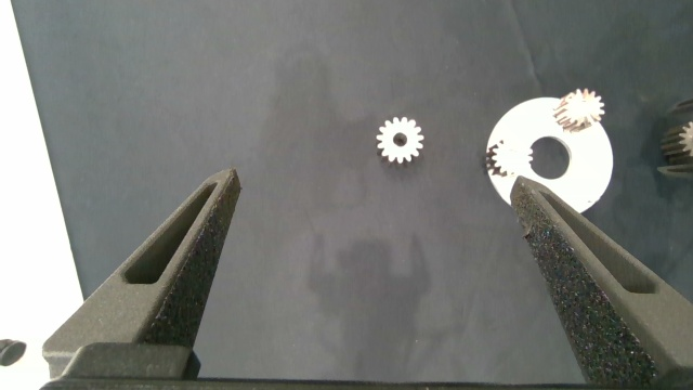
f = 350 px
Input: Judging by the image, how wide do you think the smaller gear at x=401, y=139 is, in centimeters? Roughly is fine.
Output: 5 centimeters wide.
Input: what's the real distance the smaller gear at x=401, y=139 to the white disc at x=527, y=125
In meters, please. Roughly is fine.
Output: Around 0.15 meters.
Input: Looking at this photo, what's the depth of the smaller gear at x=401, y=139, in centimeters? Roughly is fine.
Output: 40 centimeters.
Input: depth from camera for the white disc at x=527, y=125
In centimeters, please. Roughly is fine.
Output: The camera is 41 centimeters from the white disc at x=527, y=125.
